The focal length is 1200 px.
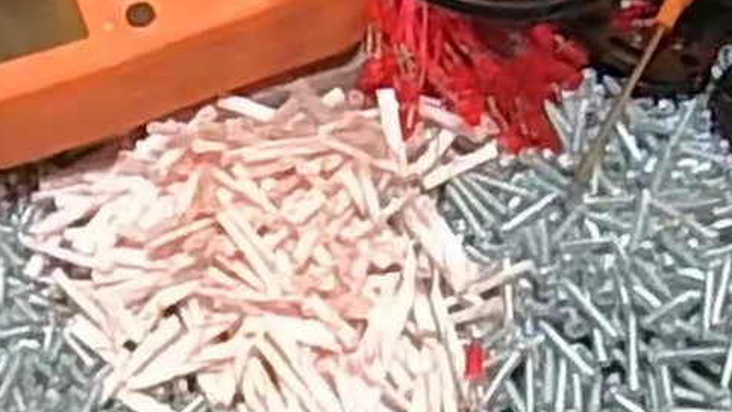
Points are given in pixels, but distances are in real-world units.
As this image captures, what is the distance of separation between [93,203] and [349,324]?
0.272 feet

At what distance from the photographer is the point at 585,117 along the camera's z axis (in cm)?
37.0

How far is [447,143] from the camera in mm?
365

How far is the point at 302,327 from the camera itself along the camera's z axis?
33.4cm

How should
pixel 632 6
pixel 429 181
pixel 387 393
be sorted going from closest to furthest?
1. pixel 387 393
2. pixel 429 181
3. pixel 632 6

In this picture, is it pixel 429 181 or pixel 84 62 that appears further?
pixel 429 181

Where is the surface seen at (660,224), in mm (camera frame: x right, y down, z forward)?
(84, 5, 346)

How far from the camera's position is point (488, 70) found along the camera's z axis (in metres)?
0.367

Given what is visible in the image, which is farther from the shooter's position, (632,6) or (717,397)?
(632,6)

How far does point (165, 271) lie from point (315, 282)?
4.2 centimetres

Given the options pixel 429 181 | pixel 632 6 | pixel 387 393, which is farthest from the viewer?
pixel 632 6

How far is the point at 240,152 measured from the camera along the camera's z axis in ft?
1.163

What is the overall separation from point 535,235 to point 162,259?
107 millimetres

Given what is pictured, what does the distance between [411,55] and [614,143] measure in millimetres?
68

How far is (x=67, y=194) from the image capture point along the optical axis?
35.1cm

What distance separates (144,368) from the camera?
33.0 centimetres

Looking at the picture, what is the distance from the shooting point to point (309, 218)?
0.350m

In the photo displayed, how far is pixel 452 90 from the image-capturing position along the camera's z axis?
36.9cm

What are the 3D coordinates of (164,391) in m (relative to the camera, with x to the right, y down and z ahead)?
(-0.055, 0.051, 0.331)

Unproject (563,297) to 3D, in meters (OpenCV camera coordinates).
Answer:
(0.055, 0.025, 0.338)

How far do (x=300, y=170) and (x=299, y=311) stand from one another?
46mm

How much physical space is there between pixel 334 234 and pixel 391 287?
24 millimetres
